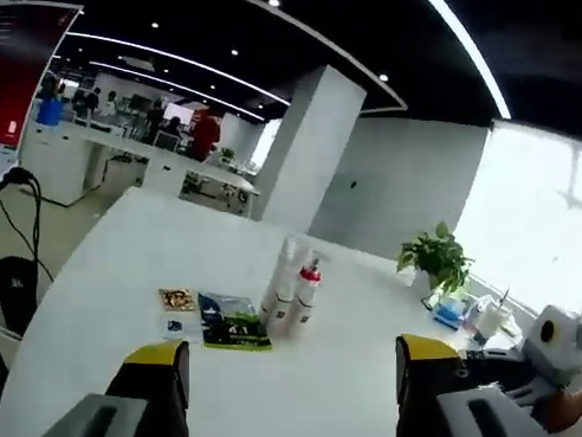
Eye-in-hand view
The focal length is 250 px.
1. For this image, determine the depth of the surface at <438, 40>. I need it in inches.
64.0
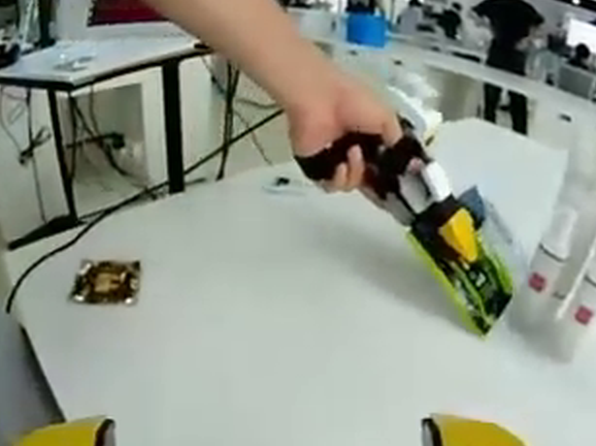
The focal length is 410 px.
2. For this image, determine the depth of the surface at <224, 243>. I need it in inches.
16.4
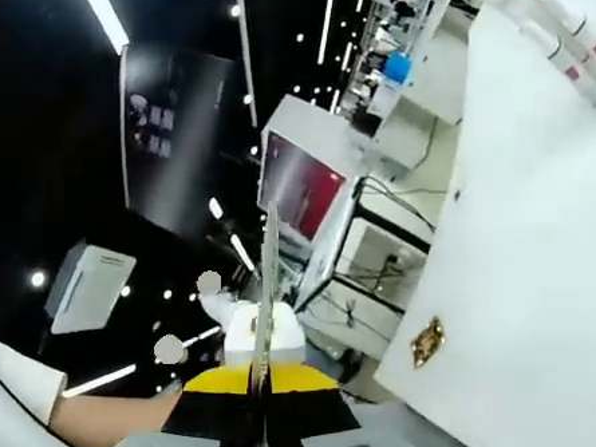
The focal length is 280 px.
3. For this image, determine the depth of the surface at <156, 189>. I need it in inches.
32.2
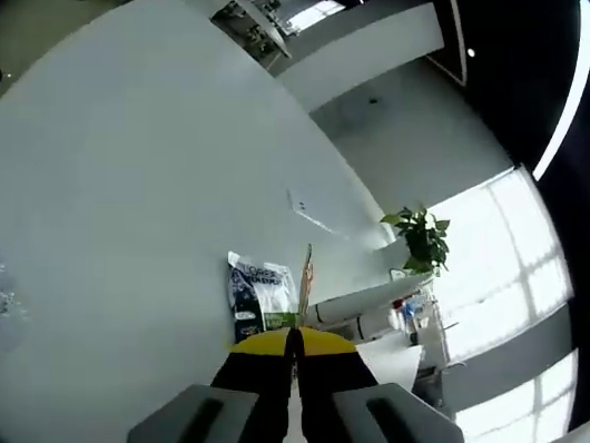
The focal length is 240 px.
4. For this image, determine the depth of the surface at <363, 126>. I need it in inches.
111.5
